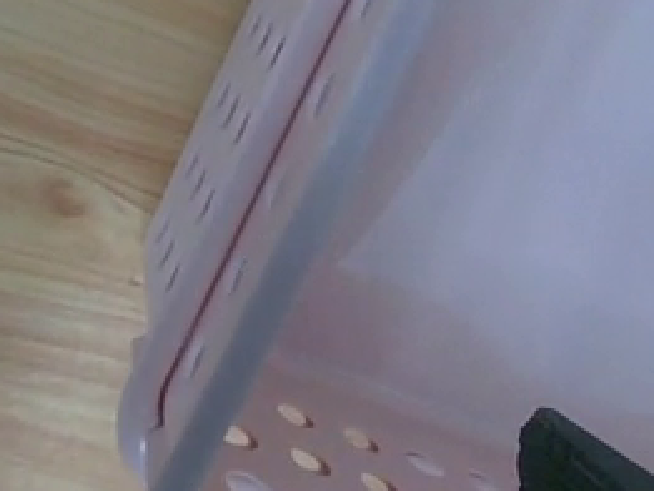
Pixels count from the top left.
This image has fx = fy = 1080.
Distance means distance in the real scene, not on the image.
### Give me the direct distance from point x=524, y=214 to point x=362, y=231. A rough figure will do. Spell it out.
Four centimetres

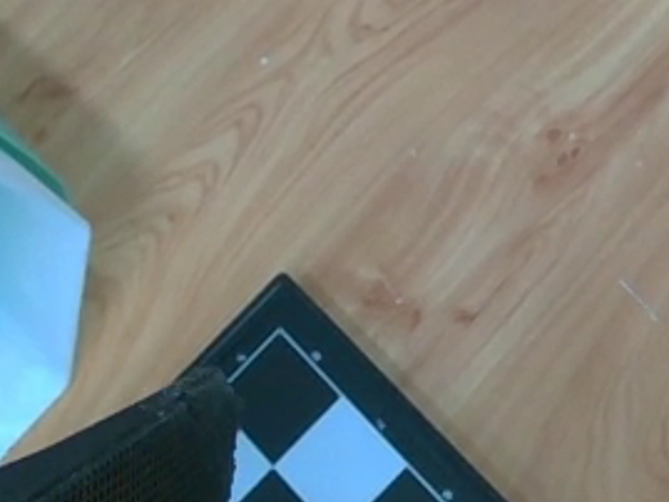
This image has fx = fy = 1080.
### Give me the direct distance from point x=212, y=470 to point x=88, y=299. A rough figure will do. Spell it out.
Thirty-two centimetres

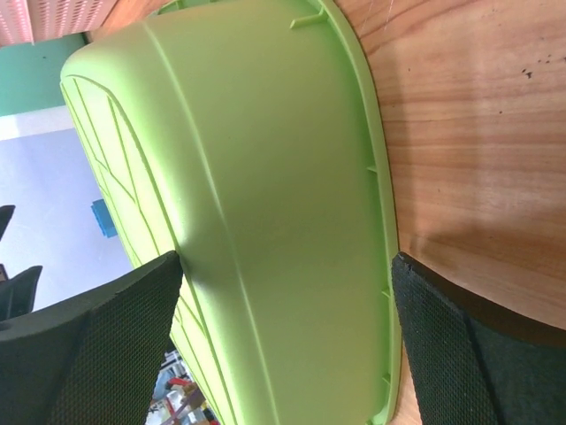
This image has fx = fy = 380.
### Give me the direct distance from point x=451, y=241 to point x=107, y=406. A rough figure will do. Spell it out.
Twelve centimetres

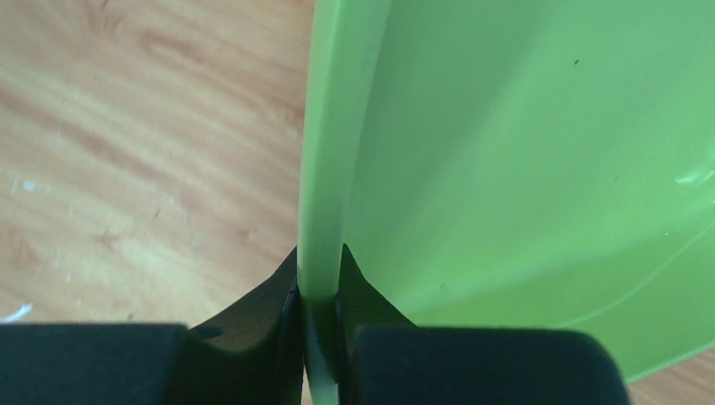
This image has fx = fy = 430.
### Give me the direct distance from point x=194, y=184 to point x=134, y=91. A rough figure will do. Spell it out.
Nine centimetres

